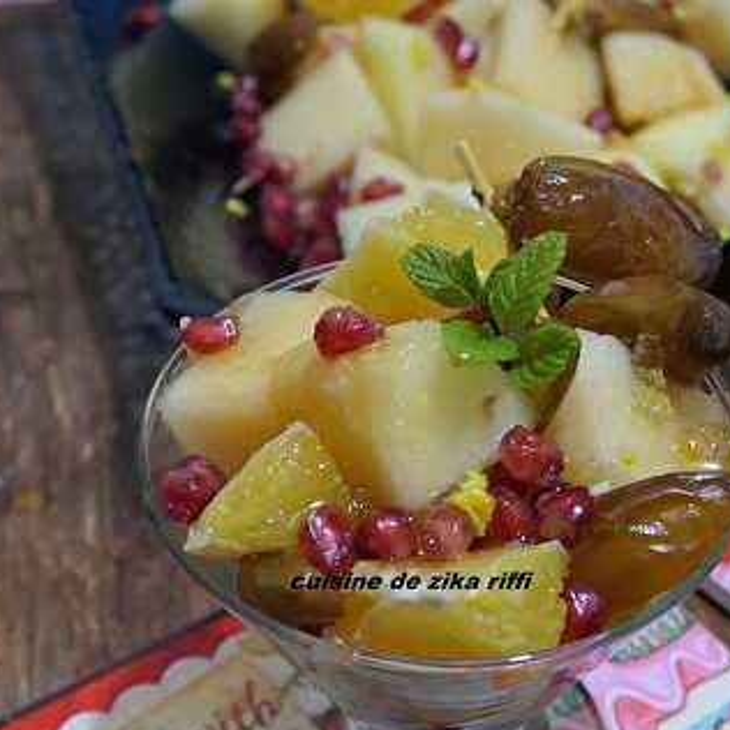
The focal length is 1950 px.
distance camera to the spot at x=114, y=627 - 16 in
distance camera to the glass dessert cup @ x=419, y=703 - 13 in
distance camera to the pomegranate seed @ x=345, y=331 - 12 in
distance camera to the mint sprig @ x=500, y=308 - 12 in
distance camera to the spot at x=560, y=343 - 12 in
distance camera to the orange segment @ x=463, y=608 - 12 in
